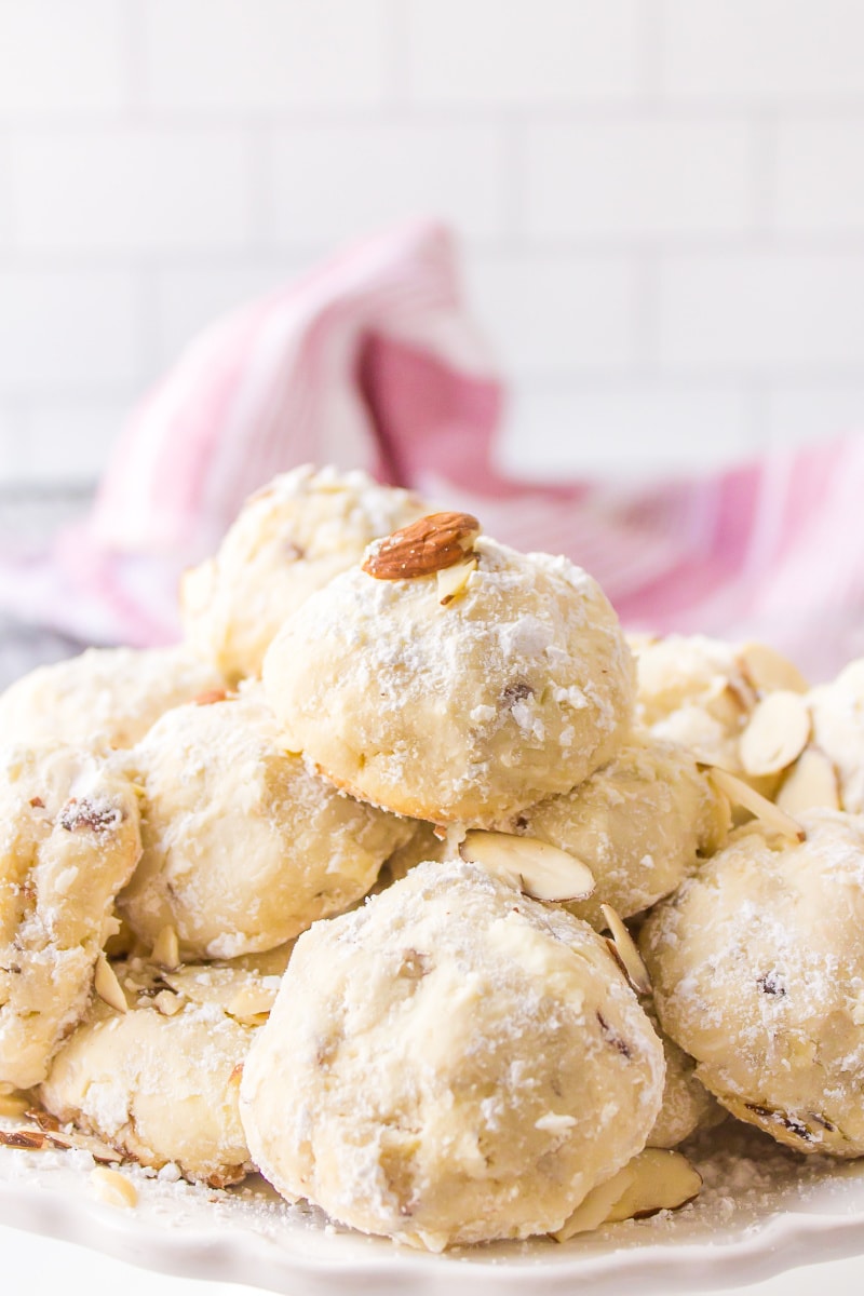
distance from the snowball cookie at (450, 1065) to the sliced almond at (528, 864): 3 centimeters.
greater camera distance (the almond piece in dough at (774, 733), the snowball cookie at (450, 1065)): The almond piece in dough.
the whole almond on cookie at (422, 547) camera range: 25 centimeters.
depth at the sliced almond at (528, 864): 25 centimeters.
